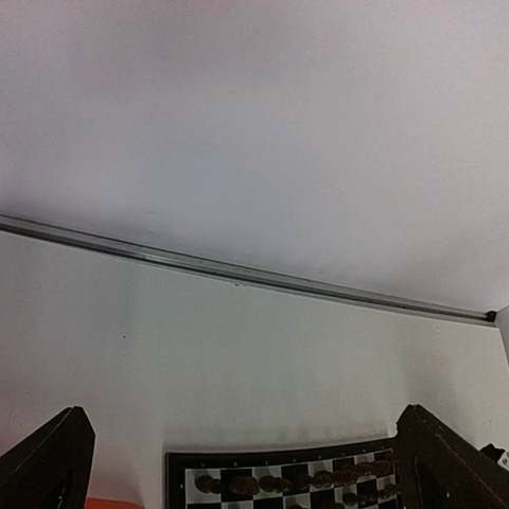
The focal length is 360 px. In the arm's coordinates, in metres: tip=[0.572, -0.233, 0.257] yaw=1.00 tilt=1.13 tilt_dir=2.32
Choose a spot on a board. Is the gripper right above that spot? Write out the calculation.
Board: pixel (183, 467)
Spot straight below the gripper: (114, 453)
Gap right in the picture ≈ 0.060 m
Gap up in the picture ≈ -0.006 m
Picture right, in the arm's axes = (cos(yaw), sin(yaw)) = (cos(1.00), sin(1.00)) = (0.540, 0.841)
Picture up, in the arm's axes = (-sin(yaw), cos(yaw)) = (-0.841, 0.540)
Move = gap right * picture right + gap up * picture up = 0.060 * (0.540, 0.841) + (-0.006) * (-0.841, 0.540) = (0.037, 0.047) m
Goal = tip + move = (0.572, -0.233) + (0.037, 0.047) = (0.609, -0.186) m
Length of the move = sqrt(0.037^2 + 0.047^2) = 0.060 m
Lined up (within 0.02 m)? 0.060 >= 0.02, so no
